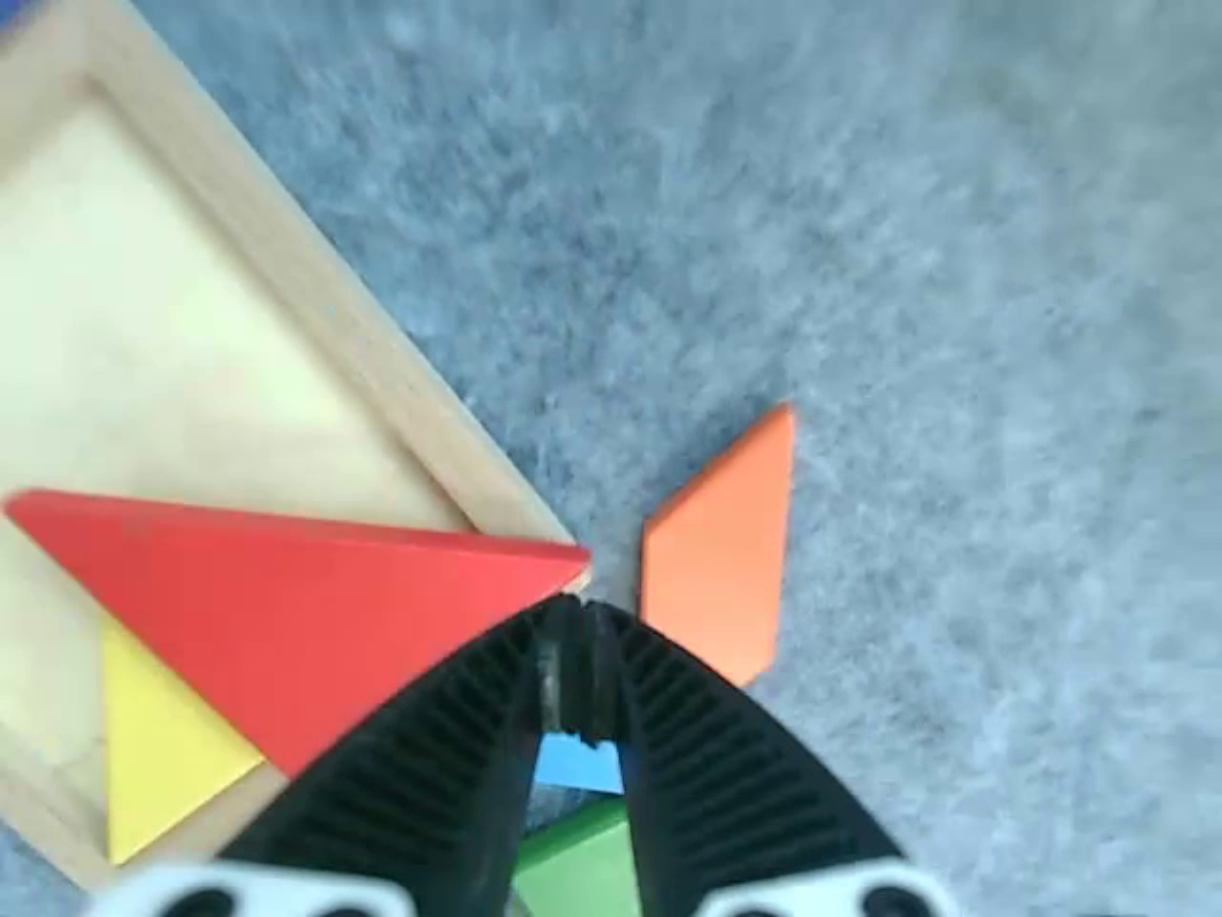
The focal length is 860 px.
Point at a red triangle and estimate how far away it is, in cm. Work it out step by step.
Position in the image: (294, 621)
Endpoints: (274, 763), (299, 518)
Size in pixels = √((299 − 274)² + (763 − 518)²) = 246 px
Actual size ≈ 4.6 cm
Distance = focal length × actual size ÷ size in pixels = 860 × 4.6 ÷ 246 = 16.1 cm
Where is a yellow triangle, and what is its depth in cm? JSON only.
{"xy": [176, 753], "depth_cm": 16.4}
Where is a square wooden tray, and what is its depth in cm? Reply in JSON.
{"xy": [197, 354], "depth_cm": 14.9}
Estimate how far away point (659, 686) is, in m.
0.10
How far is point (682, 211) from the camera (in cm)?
14.5
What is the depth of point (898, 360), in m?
0.15
